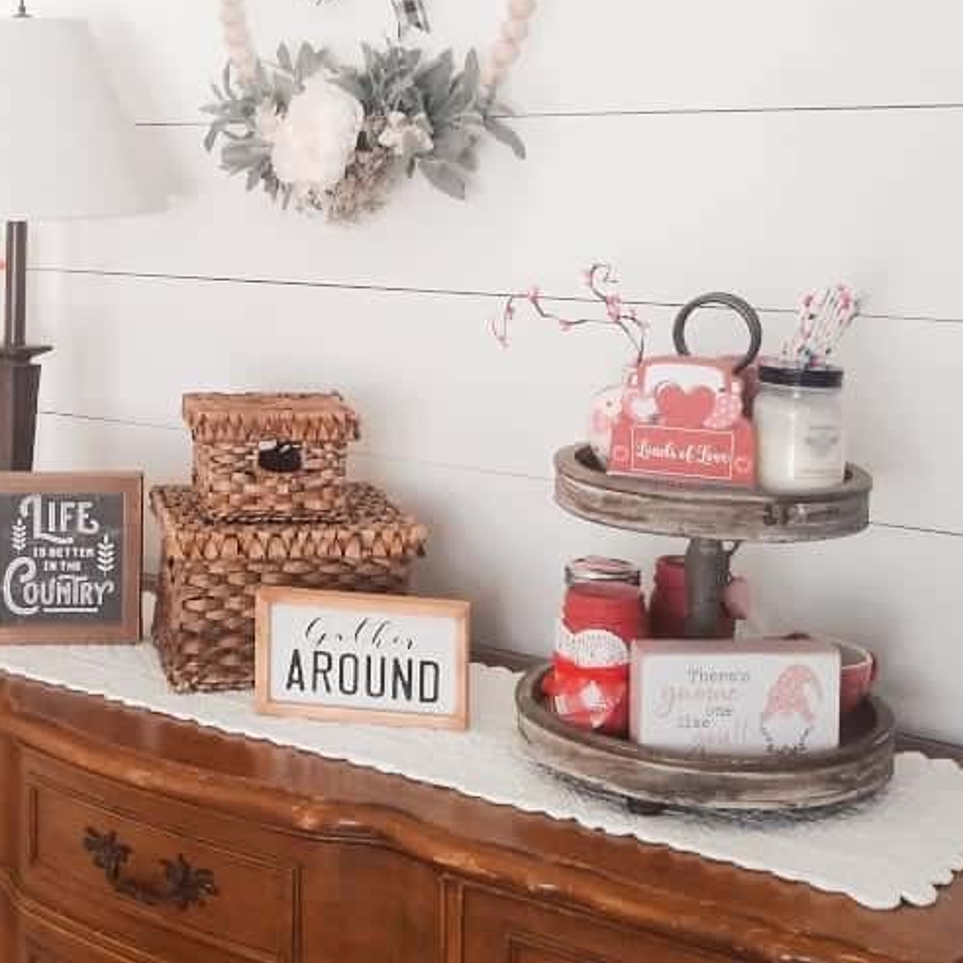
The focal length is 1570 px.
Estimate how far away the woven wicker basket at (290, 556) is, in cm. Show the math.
Endpoints: (159, 556), (423, 556)
Physical span ≈ 26.9 cm
Apparent span = 423 - 159 = 264 px
Depth = focal length * physical span / apparent span = 1570 * 26.9 / 264 = 160.0 cm
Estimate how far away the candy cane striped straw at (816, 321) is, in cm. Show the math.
Endpoints: (843, 283), (799, 368)
Physical span ≈ 8.4 cm
Apparent span = sqrt((843 - 799)^2 + (368 - 283)^2) = 96 px
Depth = focal length * physical span / apparent span = 1570 * 8.4 / 96 = 137.4 cm
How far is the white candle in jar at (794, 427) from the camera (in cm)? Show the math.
Endpoints: (800, 364), (800, 494)
Physical span ≈ 10.7 cm
Apparent span = 494 - 364 = 130 px
Depth = focal length * physical span / apparent span = 1570 * 10.7 / 130 = 129.2 cm
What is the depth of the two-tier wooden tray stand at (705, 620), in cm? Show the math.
Endpoints: (517, 710), (893, 713)
Physical span ≈ 30.5 cm
Apparent span = sqrt((893 - 517)^2 + (713 - 710)^2) = 376 px
Depth = focal length * physical span / apparent span = 1570 * 30.5 / 376 = 127.4 cm
